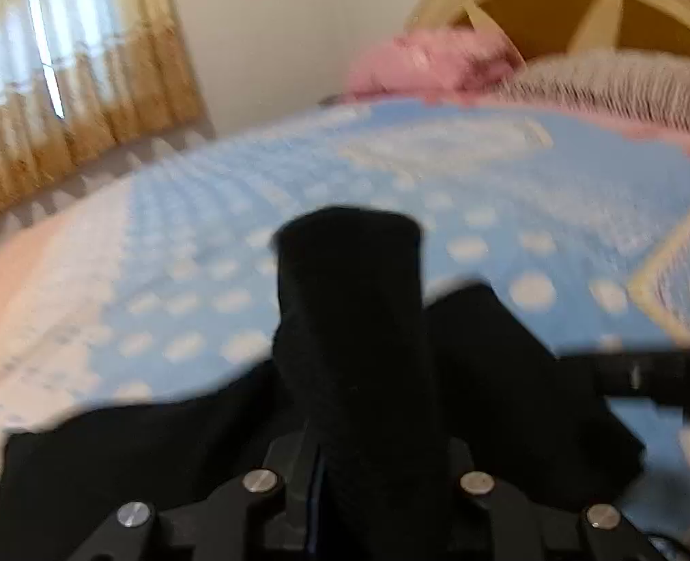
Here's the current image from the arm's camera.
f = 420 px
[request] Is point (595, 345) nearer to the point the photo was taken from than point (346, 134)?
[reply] Yes.
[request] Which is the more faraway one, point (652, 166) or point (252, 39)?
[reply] Point (252, 39).
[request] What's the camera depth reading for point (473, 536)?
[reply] 65 mm.
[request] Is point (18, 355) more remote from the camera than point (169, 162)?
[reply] No.
